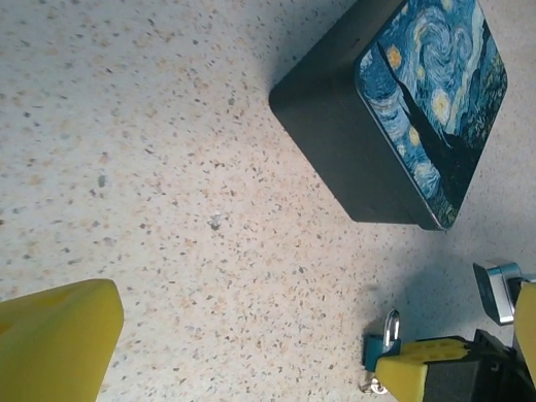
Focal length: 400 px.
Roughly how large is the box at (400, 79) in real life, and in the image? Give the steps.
Real size ≈ 15.0 cm
Endpoints: (349, 10), (471, 176)
Size in the image = √((471 - 349)² + (176 - 10)²) = 206 px
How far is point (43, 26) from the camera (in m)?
0.18
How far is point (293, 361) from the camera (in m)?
0.26
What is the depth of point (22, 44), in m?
0.17
